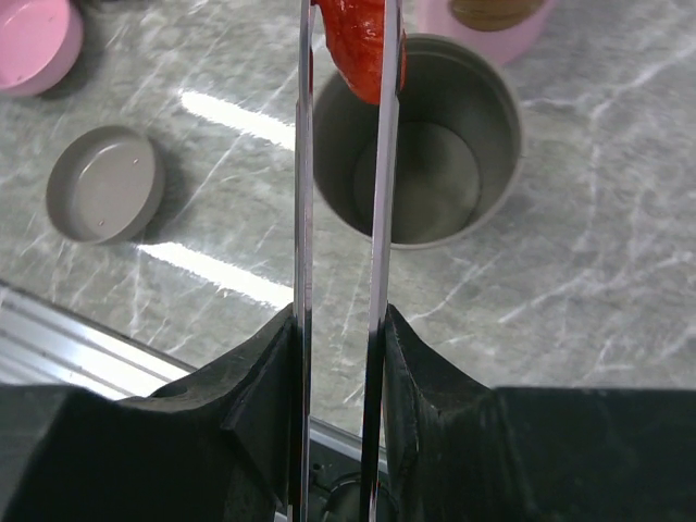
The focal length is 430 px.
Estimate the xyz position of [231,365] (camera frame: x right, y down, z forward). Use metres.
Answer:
(-0.026, 0.023, 0.090)

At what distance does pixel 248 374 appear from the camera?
0.277ft

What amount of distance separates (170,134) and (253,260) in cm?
14.1

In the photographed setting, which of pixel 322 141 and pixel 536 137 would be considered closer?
pixel 322 141

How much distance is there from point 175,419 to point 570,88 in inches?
15.03

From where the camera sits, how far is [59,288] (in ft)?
1.358

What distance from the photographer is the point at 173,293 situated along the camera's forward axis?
0.395m

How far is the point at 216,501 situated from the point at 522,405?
5.0 cm

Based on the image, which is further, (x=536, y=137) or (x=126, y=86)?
(x=126, y=86)

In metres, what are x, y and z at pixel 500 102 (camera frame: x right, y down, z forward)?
(0.070, -0.075, 0.205)

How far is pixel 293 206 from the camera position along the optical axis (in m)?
0.371

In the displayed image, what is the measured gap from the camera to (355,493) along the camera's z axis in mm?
341

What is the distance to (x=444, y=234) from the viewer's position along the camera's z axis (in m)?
0.347

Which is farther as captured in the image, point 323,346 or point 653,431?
point 323,346

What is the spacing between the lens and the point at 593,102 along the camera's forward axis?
1.102 ft

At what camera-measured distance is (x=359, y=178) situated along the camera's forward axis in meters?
0.360

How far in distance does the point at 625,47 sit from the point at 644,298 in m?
0.198

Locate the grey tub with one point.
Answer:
(495, 141)
